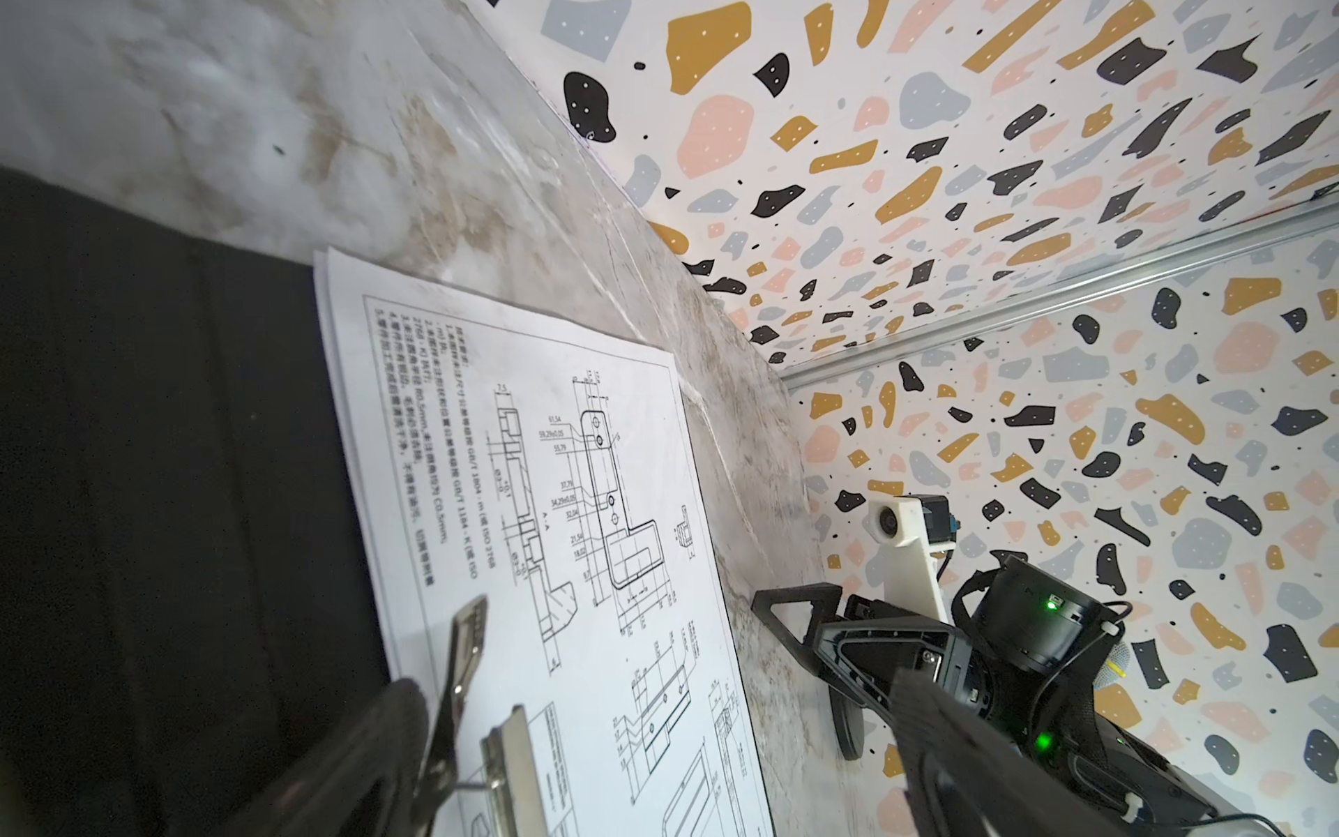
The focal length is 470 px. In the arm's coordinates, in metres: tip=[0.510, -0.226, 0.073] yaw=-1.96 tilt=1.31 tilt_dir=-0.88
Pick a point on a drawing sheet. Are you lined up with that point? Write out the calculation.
Drawing sheet: at (518, 451)
Where the gripper would land if lowered vertically: (463, 720)
Offset right in the picture ≈ 0.001 m
Offset up in the picture ≈ 0.073 m
Picture right, in the arm's axes = (cos(yaw), sin(yaw)) = (cos(-1.96), sin(-1.96)) = (-0.379, -0.925)
Picture up, in the arm's axes = (-sin(yaw), cos(yaw)) = (0.925, -0.379)
Move = offset right * picture right + offset up * picture up = 0.001 * (-0.379, -0.925) + 0.073 * (0.925, -0.379) = (0.067, -0.029) m
Target = tip + move = (0.510, -0.226) + (0.067, -0.029) = (0.577, -0.255) m
Length of the move = sqrt(0.067^2 + (-0.029)^2) = 0.073 m
Lined up (within 0.02 m)? 0.073 >= 0.02, so no
